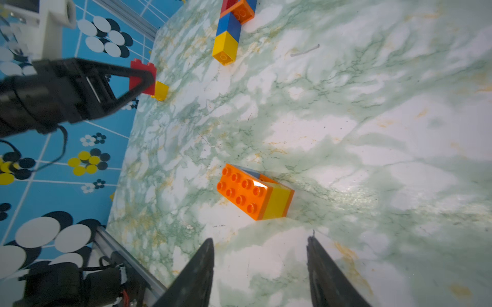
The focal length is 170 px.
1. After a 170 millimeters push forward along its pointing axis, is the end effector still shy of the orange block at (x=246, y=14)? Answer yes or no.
Yes
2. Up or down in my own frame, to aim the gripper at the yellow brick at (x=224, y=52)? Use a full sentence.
For pointing at the yellow brick at (x=224, y=52), the required vertical shift in gripper coordinates is up.
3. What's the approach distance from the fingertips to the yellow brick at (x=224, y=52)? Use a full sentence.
Only counting the approach direction, the yellow brick at (x=224, y=52) is forward of the fingertip plane by 11.2 inches.
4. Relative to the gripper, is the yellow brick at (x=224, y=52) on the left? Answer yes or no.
Yes
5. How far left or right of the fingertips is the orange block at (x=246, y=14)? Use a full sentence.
The arm's lateral step to align the jaws with the orange block at (x=246, y=14) is 1.0 inches to the left.
